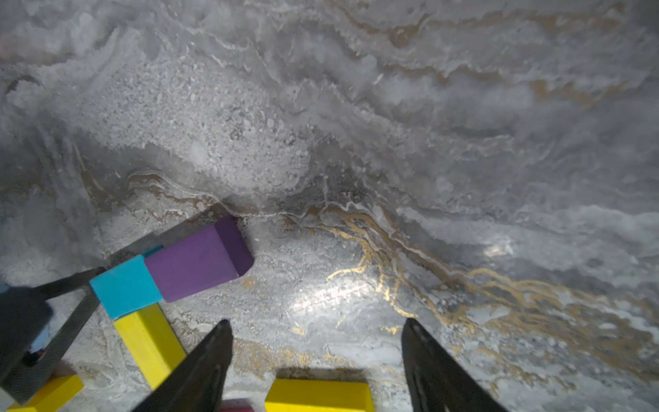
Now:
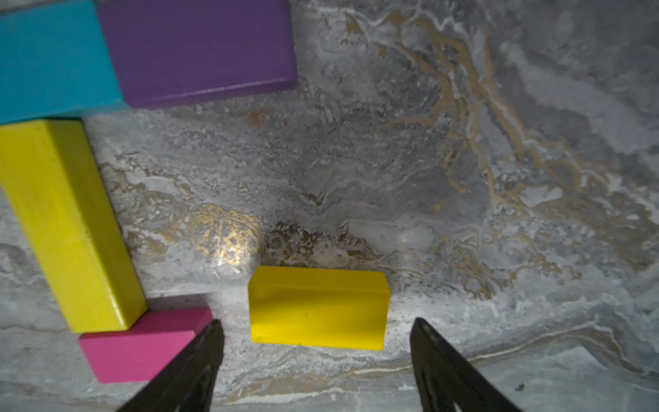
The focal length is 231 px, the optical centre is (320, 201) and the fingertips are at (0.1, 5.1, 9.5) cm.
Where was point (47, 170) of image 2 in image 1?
[142, 336]
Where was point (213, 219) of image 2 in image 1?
[239, 348]
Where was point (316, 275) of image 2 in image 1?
[313, 390]
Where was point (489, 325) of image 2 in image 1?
out of view
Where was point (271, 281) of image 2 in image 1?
[279, 398]
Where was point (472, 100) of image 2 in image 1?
[390, 250]
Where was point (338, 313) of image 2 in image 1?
out of view
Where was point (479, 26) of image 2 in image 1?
[374, 202]
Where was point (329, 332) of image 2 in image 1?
out of view
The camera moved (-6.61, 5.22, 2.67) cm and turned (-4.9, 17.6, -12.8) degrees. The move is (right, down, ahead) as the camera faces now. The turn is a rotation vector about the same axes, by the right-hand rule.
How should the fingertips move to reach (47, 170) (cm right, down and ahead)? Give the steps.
Match in image 1: (142, 336)
Lens distortion: small, but non-square pixels can throw off triangulation
Estimated depth ~ 9.1 cm
Right of the camera = (x - centre x) * depth / focal length = (47 - 320) * 9.1 / 231 = -10.8 cm
Down from the camera = (y - centre y) * depth / focal length = (170 - 201) * 9.1 / 231 = -1.2 cm
From the fingertips = (right, down, depth) - fingertips = (-10.8, -1.2, 9.1) - (0.1, 5.1, 9.5) = (-10.9, -6.3, -0.4) cm
Would closing now pinch that exact spot? no
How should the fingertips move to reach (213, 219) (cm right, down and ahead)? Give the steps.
Match in image 1: (239, 348)
Lens distortion: small, but non-square pixels can throw off triangulation
Estimated depth ~ 10.9 cm
Right of the camera = (x - centre x) * depth / focal length = (213 - 320) * 10.9 / 231 = -5.0 cm
Down from the camera = (y - centre y) * depth / focal length = (219 - 201) * 10.9 / 231 = 0.8 cm
From the fingertips = (right, down, depth) - fingertips = (-5.0, 0.8, 10.9) - (0.1, 5.1, 9.5) = (-5.1, -4.3, 1.4) cm
Would closing now pinch that exact spot? no
